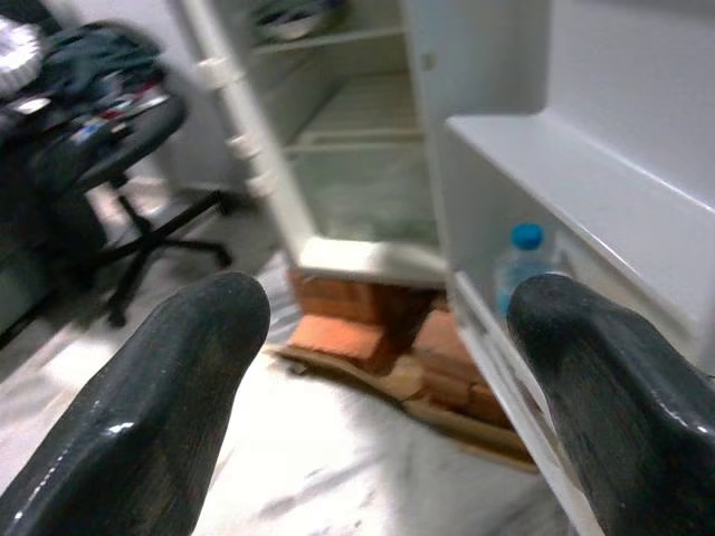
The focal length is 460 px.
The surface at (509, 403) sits 24.5 inches from the camera.
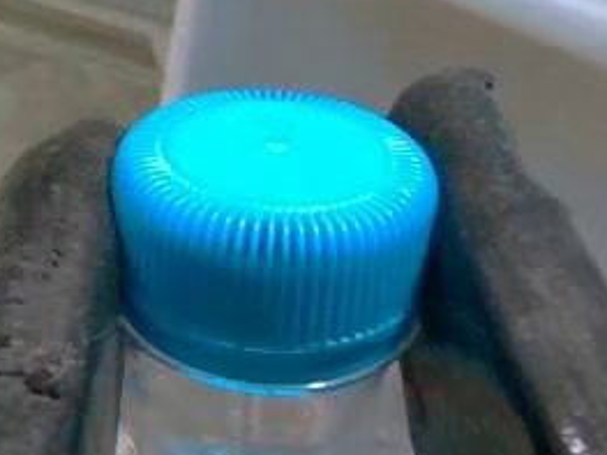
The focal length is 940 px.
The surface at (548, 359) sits 2.6 inches from the camera.
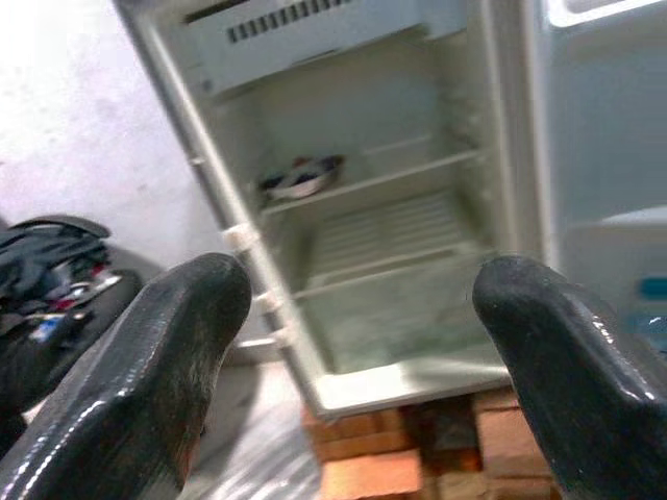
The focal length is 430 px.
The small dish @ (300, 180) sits 28.8 inches from the camera.
